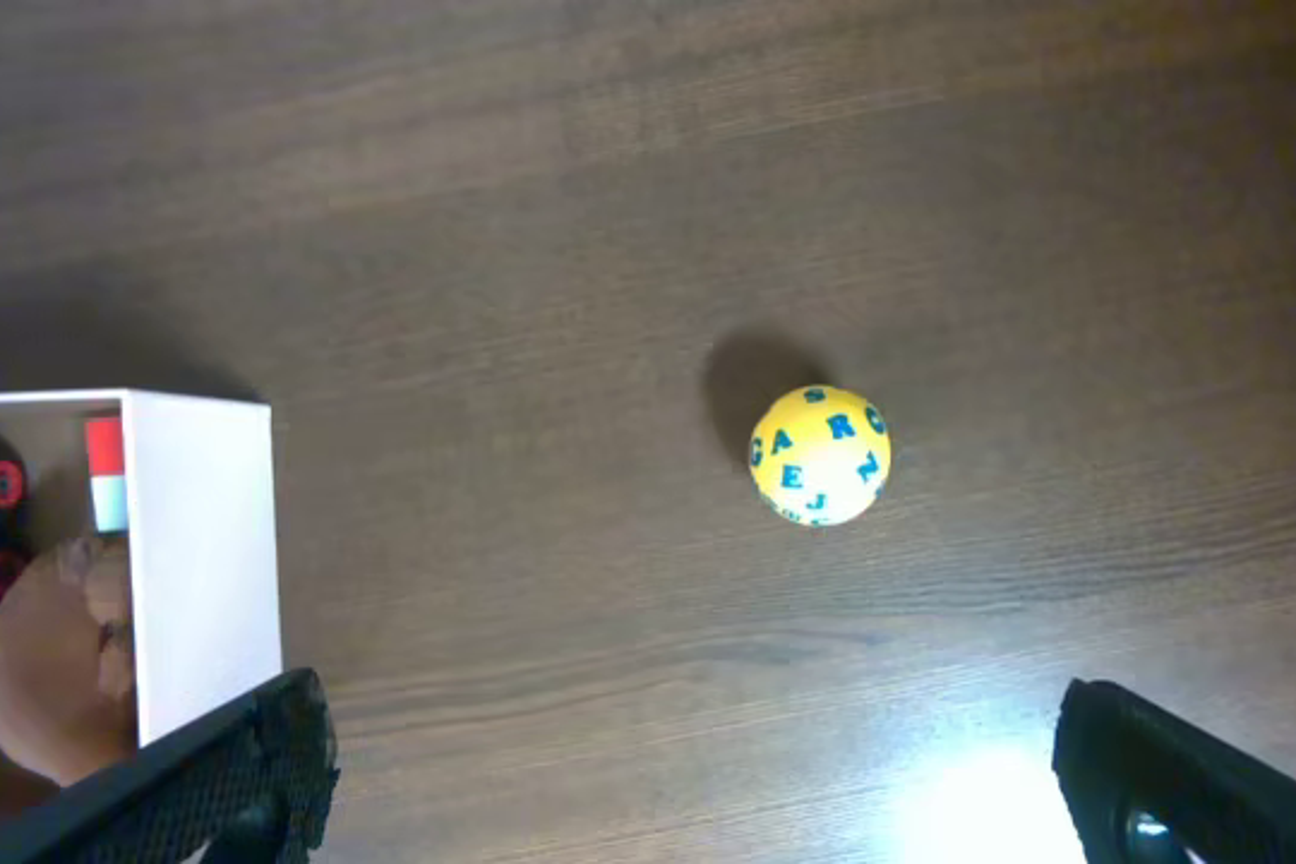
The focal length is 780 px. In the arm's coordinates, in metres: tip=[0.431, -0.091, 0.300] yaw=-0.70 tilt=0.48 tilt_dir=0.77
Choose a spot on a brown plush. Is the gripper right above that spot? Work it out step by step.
Brown plush: at (54, 651)
Going straight down, the gripper lands at: (678, 528)
Error right in the image: about -0.261 m
Error up in the image: about -0.047 m
Image right, in the arm's axes = (cos(yaw), sin(yaw)) = (cos(-0.70), sin(-0.70)) = (0.765, -0.644)
Image up, in the arm's axes = (-sin(yaw), cos(yaw)) = (0.644, 0.765)
Move = error right * image right + error up * image up = -0.261 * (0.765, -0.644) + (-0.047) * (0.644, 0.765) = (-0.230, 0.132) m
Target = tip + move = (0.431, -0.091) + (-0.230, 0.132) = (0.201, 0.041) m
Distance to move = sqrt((-0.230)^2 + 0.132^2) = 0.265 m
Lined up (within 0.02 m)? 0.265 >= 0.02, so no
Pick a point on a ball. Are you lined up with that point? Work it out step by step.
Ball: at (822, 454)
Going straight down, the gripper lands at: (678, 528)
Error right in the image: about 0.063 m
Error up in the image: about 0.037 m
Image right, in the arm's axes = (cos(yaw), sin(yaw)) = (cos(-0.70), sin(-0.70)) = (0.765, -0.644)
Image up, in the arm's axes = (-sin(yaw), cos(yaw)) = (0.644, 0.765)
Move = error right * image right + error up * image up = 0.063 * (0.765, -0.644) + 0.037 * (0.644, 0.765) = (0.072, -0.012) m
Target = tip + move = (0.431, -0.091) + (0.072, -0.012) = (0.503, -0.103) m
Distance to move = sqrt(0.072^2 + (-0.012)^2) = 0.073 m
Lined up (within 0.02 m)? 0.073 >= 0.02, so no
